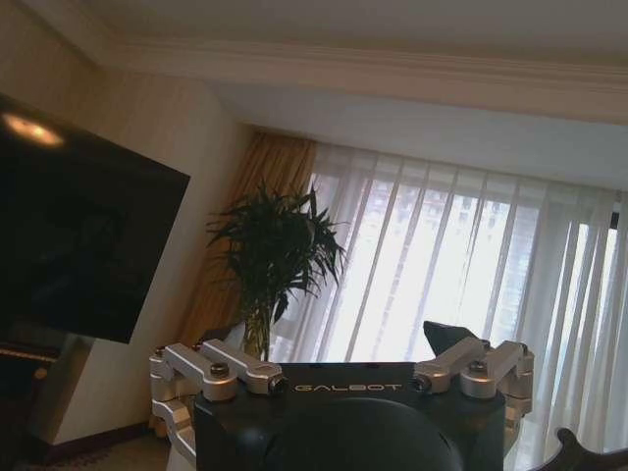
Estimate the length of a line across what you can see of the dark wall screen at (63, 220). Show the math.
Physical size ≈ 88.9 cm
Edges: (26, 323), (95, 135)
Apparent size = √((95 - 26)² + (323 - 135)²) = 200 px
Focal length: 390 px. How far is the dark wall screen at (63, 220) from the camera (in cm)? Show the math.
Depth = focal length · physical size / apparent size = 390 · 88.9 / 200 = 173.4 cm
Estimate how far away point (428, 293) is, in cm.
246.6
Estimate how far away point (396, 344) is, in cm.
243.3
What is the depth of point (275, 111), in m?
2.46
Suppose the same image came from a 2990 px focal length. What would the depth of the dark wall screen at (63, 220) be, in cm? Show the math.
Depth = focal length · physical size / apparent size = 2990 · 88.9 / 200 = 1329.1 cm
